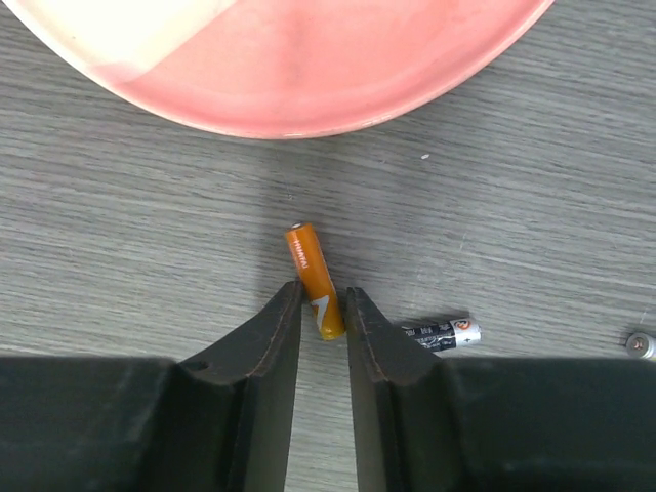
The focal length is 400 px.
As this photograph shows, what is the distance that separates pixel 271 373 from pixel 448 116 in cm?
10.9

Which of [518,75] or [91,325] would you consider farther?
[91,325]

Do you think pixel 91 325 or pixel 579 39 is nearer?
pixel 579 39

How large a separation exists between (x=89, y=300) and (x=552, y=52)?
0.625 ft

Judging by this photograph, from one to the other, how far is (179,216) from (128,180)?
2.2 centimetres

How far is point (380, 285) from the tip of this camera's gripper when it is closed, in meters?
0.022

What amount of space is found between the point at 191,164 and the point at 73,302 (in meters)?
0.073

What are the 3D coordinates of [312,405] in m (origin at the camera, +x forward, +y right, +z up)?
(0.161, -0.007, -0.064)

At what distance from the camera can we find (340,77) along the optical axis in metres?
0.129

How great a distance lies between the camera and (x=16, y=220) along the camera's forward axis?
0.149 meters

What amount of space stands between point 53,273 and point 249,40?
11.3cm

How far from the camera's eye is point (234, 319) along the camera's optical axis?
155 millimetres

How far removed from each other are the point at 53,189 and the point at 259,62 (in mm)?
90

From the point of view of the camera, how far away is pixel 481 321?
6.03 inches

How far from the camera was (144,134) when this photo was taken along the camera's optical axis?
0.142 metres

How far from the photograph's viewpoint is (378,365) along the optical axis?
0.250 ft

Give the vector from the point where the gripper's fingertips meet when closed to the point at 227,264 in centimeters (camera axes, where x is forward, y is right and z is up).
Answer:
(0.1, -3.6, 1.1)

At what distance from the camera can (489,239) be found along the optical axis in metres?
0.147

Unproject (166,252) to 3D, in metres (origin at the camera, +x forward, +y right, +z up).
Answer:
(0.150, -0.061, -0.003)

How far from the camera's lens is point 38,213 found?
0.486 ft

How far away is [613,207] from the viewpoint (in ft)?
0.472

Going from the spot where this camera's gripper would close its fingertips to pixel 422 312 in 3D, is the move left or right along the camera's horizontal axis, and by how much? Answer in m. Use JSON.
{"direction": "right", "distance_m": 0.038}

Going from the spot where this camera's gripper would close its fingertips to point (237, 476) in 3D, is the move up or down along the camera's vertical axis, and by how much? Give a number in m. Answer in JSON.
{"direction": "down", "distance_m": 0.016}

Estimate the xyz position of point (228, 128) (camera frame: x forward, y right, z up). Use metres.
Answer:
(0.126, -0.032, 0.037)
